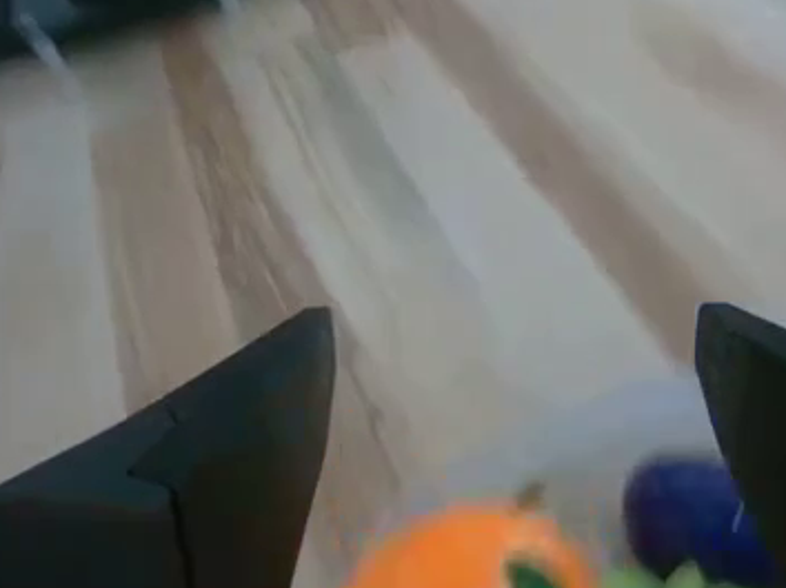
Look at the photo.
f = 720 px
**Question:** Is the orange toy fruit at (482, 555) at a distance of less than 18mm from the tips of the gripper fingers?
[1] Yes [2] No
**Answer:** 2

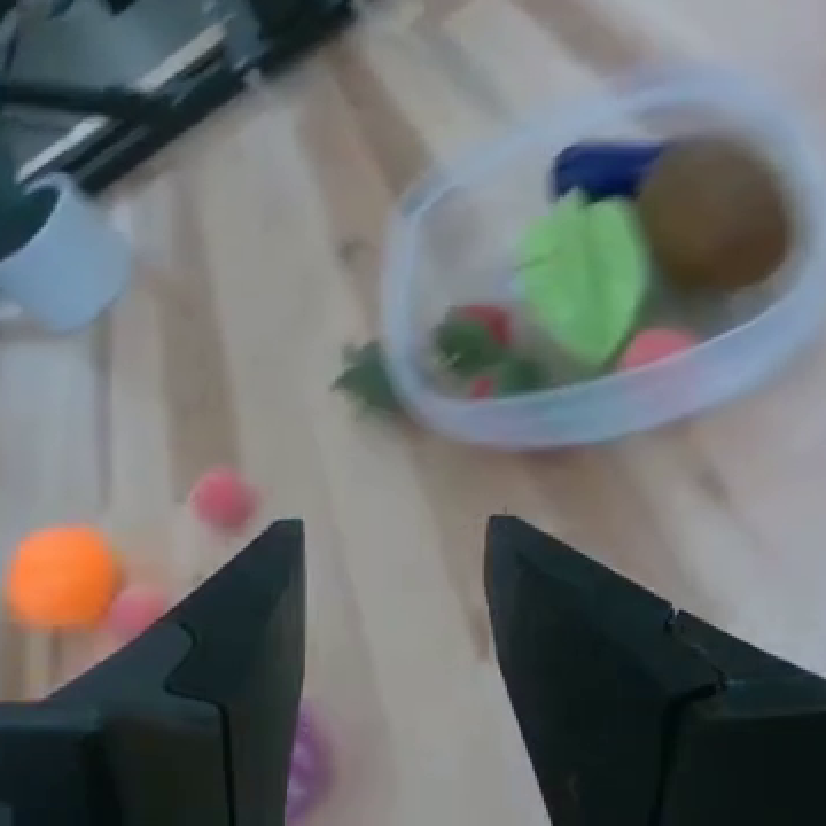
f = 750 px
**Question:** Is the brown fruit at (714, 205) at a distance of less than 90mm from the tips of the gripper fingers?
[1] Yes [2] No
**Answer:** 2

